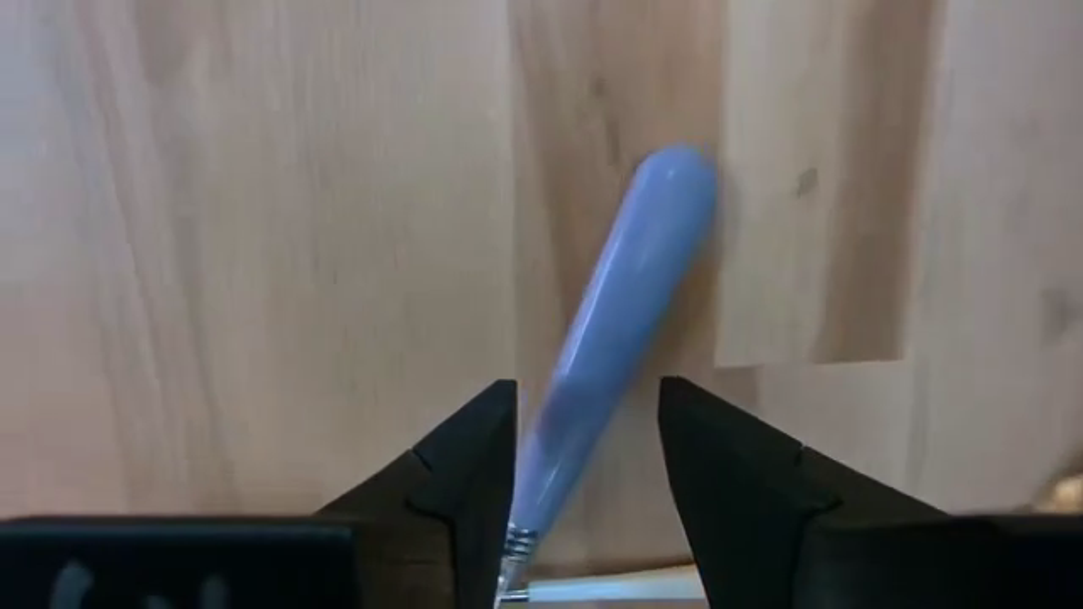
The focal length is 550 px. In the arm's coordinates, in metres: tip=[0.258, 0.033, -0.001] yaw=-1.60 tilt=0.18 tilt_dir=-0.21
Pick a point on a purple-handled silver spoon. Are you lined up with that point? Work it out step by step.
Purple-handled silver spoon: pixel (610, 340)
Where the gripper would land: (592, 396)
Offset right in the image ≈ 0.004 m
Offset up in the image ≈ 0.012 m
Image right, in the arm's axes = (cos(yaw), sin(yaw)) = (cos(-1.60), sin(-1.60)) = (-0.029, -1.000)
Image up, in the arm's axes = (-sin(yaw), cos(yaw)) = (1.000, -0.029)
Move = offset right × image right + offset up × image up = 0.004 × (-0.029, -1.000) + 0.012 × (1.000, -0.029) = (0.012, -0.004) m
Goal = tip + move = (0.258, 0.033) + (0.012, -0.004) = (0.270, 0.029) m
Length of the move = √(0.012² + (-0.004)²) = 0.013 m
Lined up (within 0.02 m)? 0.013 < 0.02, so yes
